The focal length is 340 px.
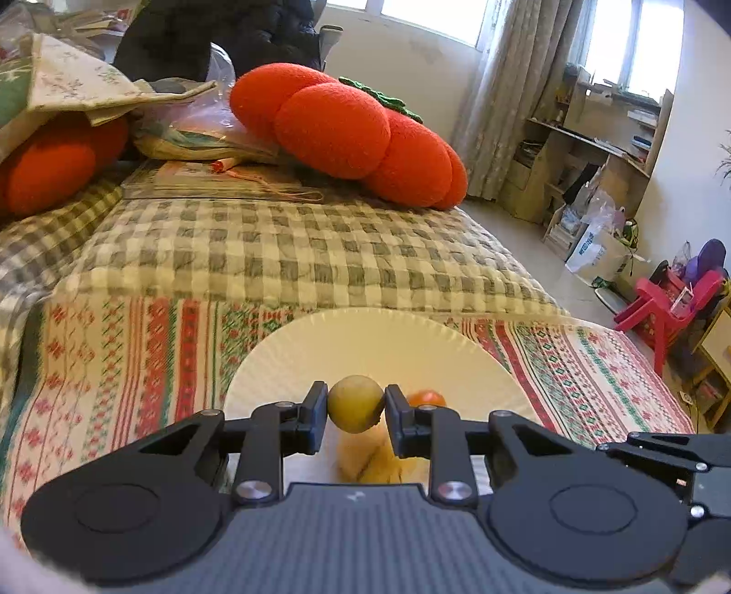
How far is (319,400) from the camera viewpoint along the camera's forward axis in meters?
0.12

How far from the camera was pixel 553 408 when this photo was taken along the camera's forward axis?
29.2 centimetres

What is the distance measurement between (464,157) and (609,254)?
1075 mm

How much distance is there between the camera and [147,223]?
0.896 ft

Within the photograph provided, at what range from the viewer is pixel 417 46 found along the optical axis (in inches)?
63.08

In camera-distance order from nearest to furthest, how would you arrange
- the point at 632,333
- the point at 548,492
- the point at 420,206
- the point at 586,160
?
the point at 548,492 < the point at 420,206 < the point at 632,333 < the point at 586,160

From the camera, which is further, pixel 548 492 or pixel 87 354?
pixel 87 354

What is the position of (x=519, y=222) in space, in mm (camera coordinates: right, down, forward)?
(1095, -597, 2020)

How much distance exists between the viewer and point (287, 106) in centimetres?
31.5

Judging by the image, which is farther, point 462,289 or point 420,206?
point 420,206

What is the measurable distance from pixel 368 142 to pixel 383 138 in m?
0.02

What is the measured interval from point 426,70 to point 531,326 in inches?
80.70

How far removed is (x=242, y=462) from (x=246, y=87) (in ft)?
1.37

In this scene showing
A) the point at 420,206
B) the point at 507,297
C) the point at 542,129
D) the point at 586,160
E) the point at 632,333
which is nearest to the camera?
the point at 507,297

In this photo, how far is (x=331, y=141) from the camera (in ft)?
1.08

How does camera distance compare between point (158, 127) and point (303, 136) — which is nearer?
point (303, 136)

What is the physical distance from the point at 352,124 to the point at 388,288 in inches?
7.18

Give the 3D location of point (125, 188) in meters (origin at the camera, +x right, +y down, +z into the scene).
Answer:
(-0.248, -0.135, 0.289)

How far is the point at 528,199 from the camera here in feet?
6.65

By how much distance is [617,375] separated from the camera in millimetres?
355

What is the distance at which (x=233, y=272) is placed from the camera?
0.878ft

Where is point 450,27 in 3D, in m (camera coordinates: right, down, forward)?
(0.627, -1.863, 1.573)
